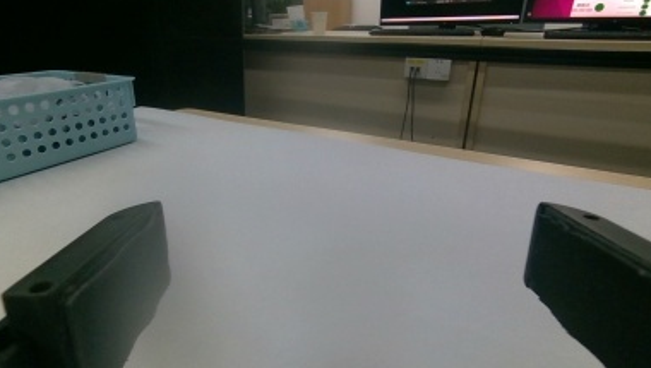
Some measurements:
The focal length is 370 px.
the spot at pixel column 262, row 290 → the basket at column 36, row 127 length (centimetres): 33.9
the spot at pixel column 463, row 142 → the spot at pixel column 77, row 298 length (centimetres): 153.6
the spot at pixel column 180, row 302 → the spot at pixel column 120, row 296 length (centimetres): 17.3
